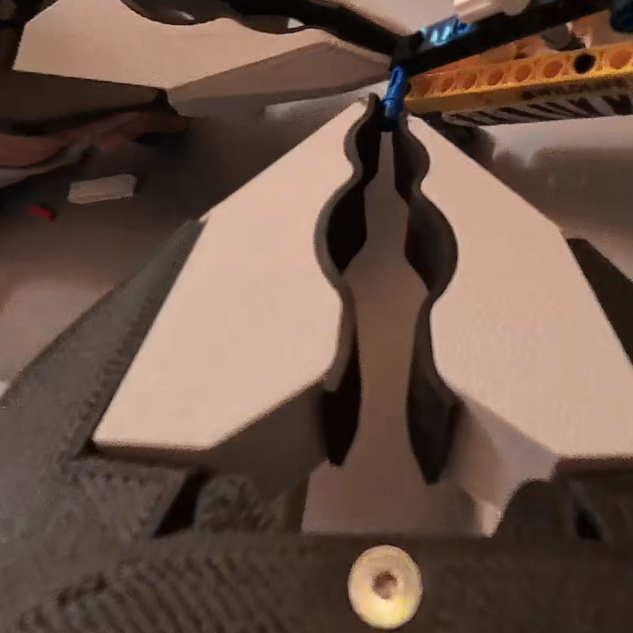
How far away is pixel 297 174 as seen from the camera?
10.5cm

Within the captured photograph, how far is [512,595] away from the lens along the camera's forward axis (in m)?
0.055

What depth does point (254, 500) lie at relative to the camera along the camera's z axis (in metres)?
0.066

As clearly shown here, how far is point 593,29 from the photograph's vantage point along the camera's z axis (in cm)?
11.2

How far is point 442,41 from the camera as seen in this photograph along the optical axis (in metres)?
0.131

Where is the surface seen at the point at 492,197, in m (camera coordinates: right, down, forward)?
(0.030, -0.020, 0.098)

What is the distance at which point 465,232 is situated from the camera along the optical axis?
9.2cm

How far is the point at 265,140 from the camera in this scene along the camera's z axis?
237mm

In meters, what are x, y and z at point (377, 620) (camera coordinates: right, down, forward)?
(0.006, 0.024, 0.057)

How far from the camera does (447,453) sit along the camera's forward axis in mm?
80

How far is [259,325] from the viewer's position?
0.082m
